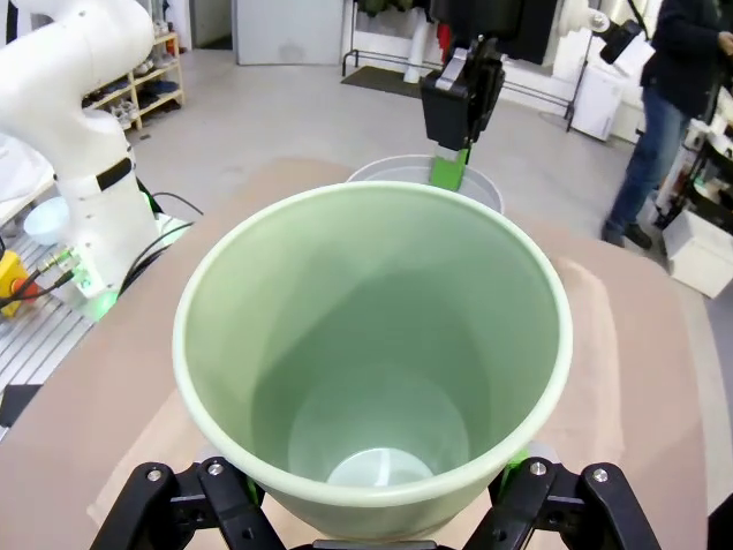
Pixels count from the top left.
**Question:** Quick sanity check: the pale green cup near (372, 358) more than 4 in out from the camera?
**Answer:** yes

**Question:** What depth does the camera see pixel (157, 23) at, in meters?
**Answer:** That's 2.394 m.

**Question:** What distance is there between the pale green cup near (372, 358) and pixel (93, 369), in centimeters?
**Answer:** I get 29.2 cm.

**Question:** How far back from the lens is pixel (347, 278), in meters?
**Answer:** Close to 0.133 m.

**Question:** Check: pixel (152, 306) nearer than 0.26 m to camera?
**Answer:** no

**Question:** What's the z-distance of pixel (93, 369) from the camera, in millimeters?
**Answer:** Approximately 307 mm.

